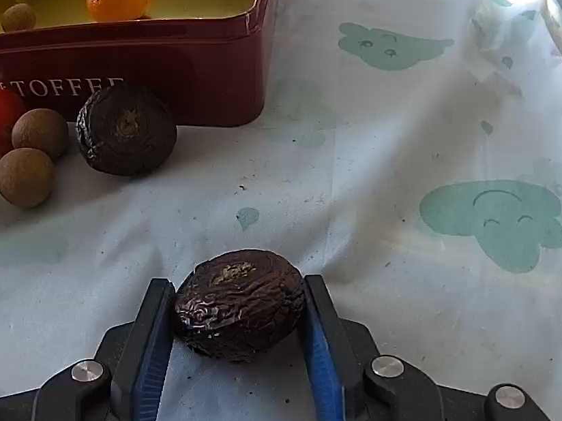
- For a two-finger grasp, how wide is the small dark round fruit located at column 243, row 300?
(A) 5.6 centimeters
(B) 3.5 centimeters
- (B) 3.5 centimeters
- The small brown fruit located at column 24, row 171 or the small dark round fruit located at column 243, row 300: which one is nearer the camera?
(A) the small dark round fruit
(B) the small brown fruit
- (A) the small dark round fruit
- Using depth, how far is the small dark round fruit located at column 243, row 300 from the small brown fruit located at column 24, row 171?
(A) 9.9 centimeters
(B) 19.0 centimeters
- (A) 9.9 centimeters
